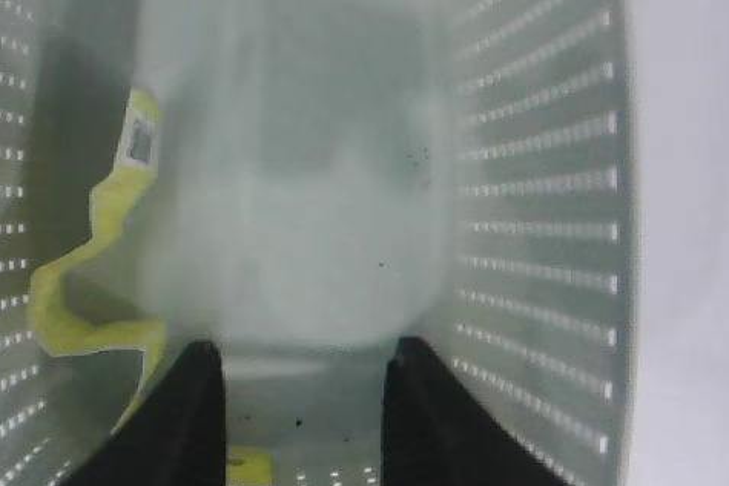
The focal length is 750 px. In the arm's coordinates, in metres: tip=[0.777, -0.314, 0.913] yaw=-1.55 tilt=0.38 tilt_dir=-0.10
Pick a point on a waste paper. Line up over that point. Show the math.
Waste paper: at (54, 308)
Spot straight below the gripper: (277, 270)
Error right in the picture ≈ -0.064 m
Error up in the picture ≈ -0.009 m
Picture right, in the arm's axes = (cos(yaw), sin(yaw)) = (cos(-1.55), sin(-1.55)) = (0.021, -1.000)
Picture up, in the arm's axes = (-sin(yaw), cos(yaw)) = (1.000, 0.021)
Move = error right × picture right + error up × picture up = -0.064 × (0.021, -1.000) + (-0.009) × (1.000, 0.021) = (-0.010, 0.064) m
New position = tip + move = (0.777, -0.314) + (-0.010, 0.064) = (0.767, -0.250) m
Distance to move = √((-0.010)² + 0.064²) = 0.065 m
Lined up before the move (within 0.02 m)? 0.065 ≥ 0.02, so no
